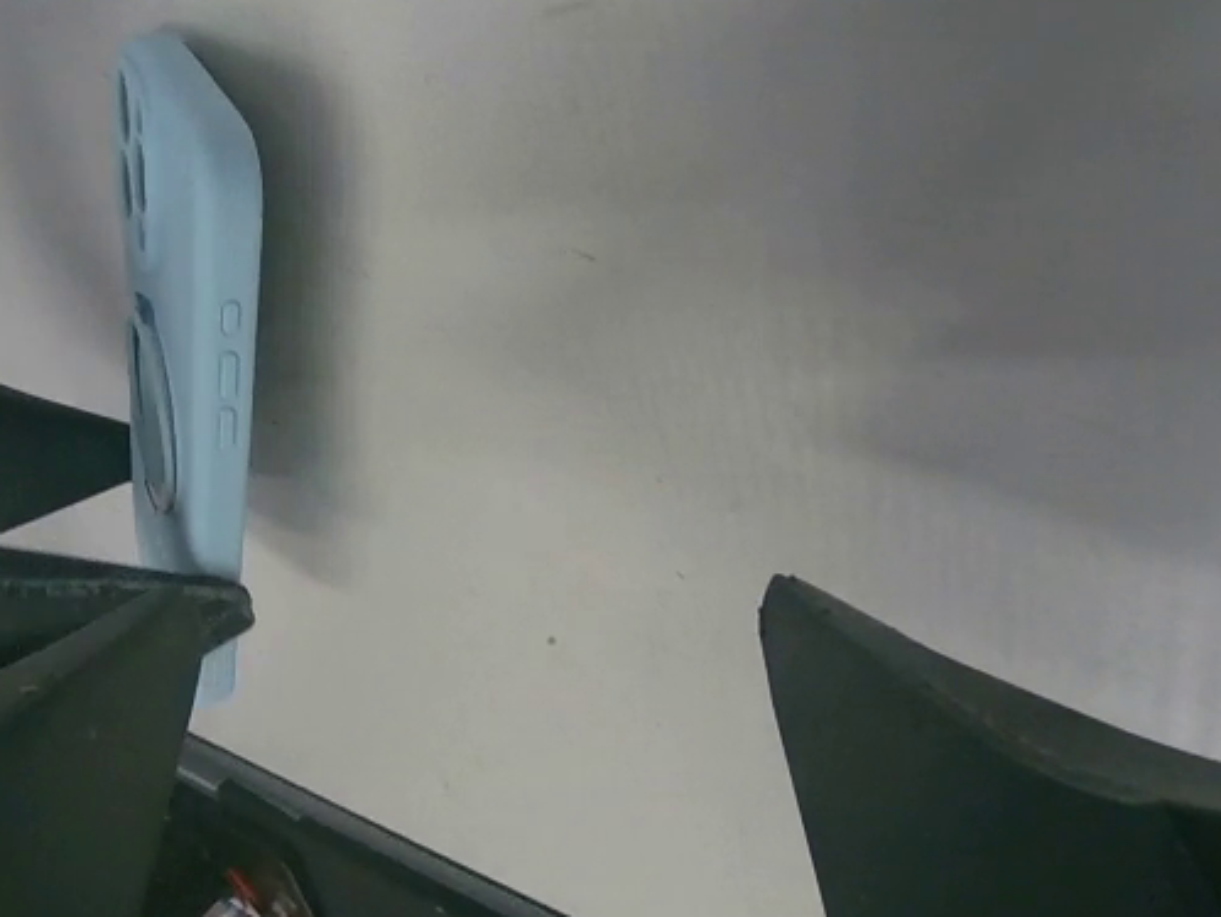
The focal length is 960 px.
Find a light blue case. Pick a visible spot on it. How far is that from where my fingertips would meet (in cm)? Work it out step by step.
Where the fingertips would meet: pixel (481, 599), depth ≈ 14.9 cm
Light blue case: pixel (190, 192), depth ≈ 18.8 cm
Ahead = object depth − fingertip depth = 18.8 − 14.9 = 3.9 cm
Right of the fingertips ≈ -5.8 cm
Down from the fingertips ≈ -7.5 cm
Straight-line distance = √(ahead² + right² + down²) = √(3.9² + (-5.8)² + (-7.5)²) = 10.3 cm
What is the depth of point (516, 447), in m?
0.22
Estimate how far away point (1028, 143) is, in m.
0.13
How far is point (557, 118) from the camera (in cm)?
17.0
